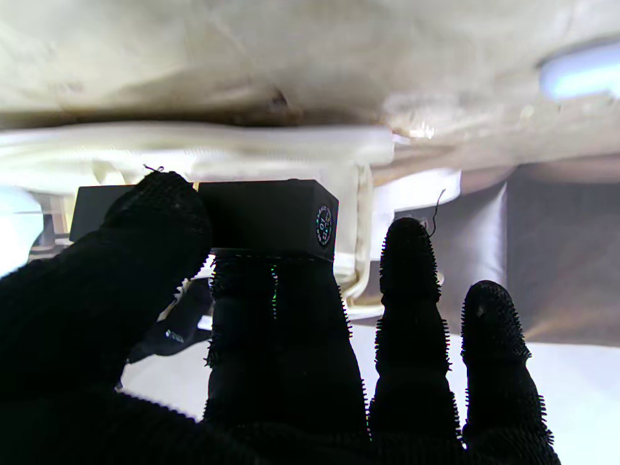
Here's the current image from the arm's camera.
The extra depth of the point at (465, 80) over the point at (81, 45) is 1.2 inches.
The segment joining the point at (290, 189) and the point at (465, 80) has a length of 3.6 inches.
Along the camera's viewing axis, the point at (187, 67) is 4.9 inches out.
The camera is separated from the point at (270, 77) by 5.3 inches.
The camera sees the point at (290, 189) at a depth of 4.2 inches.
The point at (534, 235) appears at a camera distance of 16.3 inches.
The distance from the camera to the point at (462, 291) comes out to 17.8 inches.
